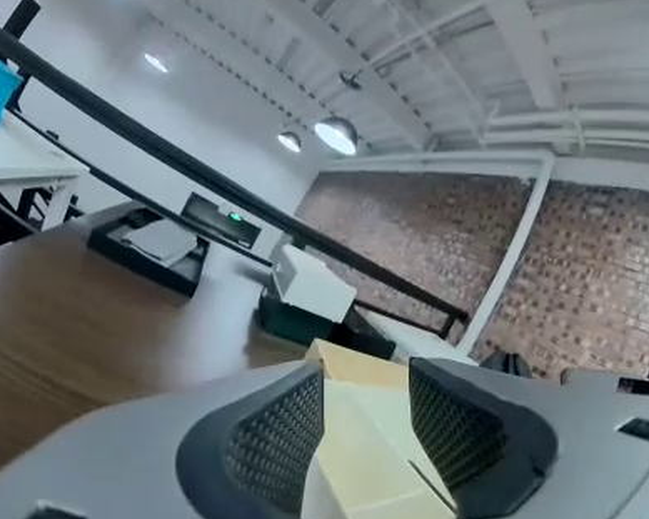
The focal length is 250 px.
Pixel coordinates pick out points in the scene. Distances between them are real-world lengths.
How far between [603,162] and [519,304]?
1393 mm

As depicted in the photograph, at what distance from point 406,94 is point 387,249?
2.06 m

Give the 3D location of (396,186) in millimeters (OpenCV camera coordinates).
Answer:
(1040, -1080, 3486)

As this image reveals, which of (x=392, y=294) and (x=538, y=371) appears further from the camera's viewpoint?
(x=392, y=294)

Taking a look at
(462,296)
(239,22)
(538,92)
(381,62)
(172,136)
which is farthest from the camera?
(172,136)

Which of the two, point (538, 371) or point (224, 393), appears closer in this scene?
point (224, 393)

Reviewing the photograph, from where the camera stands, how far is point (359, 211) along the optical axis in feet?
13.27

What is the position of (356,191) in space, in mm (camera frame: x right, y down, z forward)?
(552, -1231, 4393)

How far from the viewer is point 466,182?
2439mm

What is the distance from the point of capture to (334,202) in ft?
16.20

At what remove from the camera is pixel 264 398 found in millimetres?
84

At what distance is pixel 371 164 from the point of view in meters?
4.25

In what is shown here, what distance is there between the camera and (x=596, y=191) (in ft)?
3.97

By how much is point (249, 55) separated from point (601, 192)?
5118mm

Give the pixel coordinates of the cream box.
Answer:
(381, 508)

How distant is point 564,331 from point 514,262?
63.8 cm

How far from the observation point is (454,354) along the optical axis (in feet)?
3.94

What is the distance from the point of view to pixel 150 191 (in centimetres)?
437.9
